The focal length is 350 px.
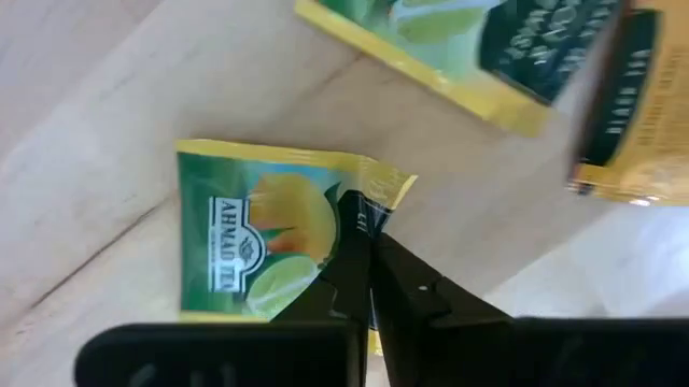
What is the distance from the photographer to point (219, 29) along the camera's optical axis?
96 millimetres

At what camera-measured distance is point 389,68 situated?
0.327 feet

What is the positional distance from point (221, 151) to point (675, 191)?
0.139 meters

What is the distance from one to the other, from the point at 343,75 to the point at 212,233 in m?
0.061

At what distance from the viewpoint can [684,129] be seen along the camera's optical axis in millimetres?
100

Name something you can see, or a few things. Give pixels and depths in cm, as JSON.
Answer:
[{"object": "green sachet", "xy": [253, 247], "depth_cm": 10.7}, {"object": "dark label", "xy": [484, 54], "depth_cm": 9.5}]

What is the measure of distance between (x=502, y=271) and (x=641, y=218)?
0.048 metres

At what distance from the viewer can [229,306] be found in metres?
0.111

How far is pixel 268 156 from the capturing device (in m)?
0.103

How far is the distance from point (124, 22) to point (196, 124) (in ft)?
0.106

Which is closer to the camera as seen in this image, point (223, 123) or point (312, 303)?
point (312, 303)

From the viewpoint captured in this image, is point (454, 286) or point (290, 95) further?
point (290, 95)

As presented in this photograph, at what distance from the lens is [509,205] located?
0.112m

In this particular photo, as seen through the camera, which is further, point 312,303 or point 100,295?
point 100,295

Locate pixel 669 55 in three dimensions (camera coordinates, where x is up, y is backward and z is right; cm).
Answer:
(3.7, -9.6, 9.0)

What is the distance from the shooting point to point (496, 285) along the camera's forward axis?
120 mm

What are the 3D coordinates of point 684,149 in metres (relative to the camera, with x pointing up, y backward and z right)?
(0.012, -0.102, 0.100)

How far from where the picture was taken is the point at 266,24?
0.096m
